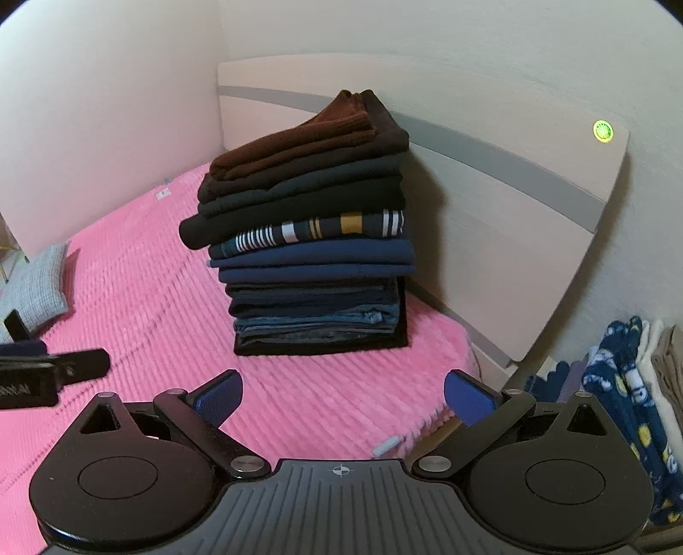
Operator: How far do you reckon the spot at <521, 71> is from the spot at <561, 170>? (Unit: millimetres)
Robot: Looks like 161 millimetres.
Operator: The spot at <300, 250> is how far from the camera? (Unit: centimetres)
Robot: About 52.7 centimetres.
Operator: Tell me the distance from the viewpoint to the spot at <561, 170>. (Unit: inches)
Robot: About 13.8 inches.
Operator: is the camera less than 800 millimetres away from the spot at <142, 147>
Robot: nope
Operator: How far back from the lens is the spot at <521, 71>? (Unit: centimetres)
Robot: It's roughly 32.5 centimetres from the lens.
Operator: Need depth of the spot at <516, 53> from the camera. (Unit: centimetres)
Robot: Estimated at 31.3 centimetres.
